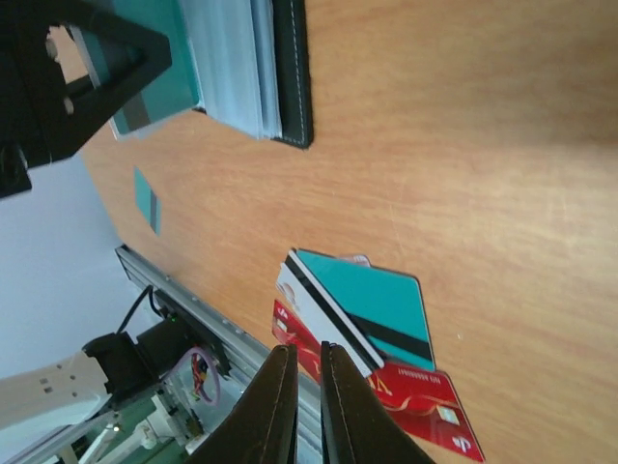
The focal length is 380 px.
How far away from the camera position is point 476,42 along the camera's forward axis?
105 mm

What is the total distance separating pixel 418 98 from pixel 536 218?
2.10 inches

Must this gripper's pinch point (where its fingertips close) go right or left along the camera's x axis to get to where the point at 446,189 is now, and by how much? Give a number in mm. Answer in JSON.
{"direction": "right", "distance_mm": 49}

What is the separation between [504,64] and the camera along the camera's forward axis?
10.3cm

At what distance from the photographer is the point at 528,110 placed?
103 millimetres

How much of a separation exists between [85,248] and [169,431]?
94.2 cm

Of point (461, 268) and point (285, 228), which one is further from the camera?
point (285, 228)

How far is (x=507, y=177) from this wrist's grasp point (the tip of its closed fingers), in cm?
8.1

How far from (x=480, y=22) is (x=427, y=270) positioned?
92 millimetres

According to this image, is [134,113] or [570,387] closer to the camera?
[570,387]

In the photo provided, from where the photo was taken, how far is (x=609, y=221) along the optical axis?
0.101 meters

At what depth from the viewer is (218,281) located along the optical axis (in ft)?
1.208

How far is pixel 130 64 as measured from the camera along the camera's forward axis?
180 mm

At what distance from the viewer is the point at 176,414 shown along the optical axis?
4.427 feet

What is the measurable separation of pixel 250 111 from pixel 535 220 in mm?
124

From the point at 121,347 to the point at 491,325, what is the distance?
0.457 m

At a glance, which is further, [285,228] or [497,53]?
[285,228]

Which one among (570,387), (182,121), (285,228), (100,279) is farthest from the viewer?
(100,279)

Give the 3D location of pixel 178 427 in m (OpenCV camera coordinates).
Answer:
(-0.464, 0.718, 1.363)

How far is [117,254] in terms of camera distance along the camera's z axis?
0.750 meters

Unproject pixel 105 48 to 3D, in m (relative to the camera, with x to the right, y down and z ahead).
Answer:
(-0.090, -0.081, 0.168)

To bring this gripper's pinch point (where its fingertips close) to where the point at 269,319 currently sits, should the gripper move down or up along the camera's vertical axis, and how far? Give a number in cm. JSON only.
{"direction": "down", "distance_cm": 4.1}

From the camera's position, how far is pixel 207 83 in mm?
204

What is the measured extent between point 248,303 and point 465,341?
0.211m

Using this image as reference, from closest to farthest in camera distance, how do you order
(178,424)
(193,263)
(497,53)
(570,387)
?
(497,53)
(570,387)
(193,263)
(178,424)

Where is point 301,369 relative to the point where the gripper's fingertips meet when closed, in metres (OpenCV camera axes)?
(-0.004, 0.081, 0.216)

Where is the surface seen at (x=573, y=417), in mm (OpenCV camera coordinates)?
(97, 68, 136)
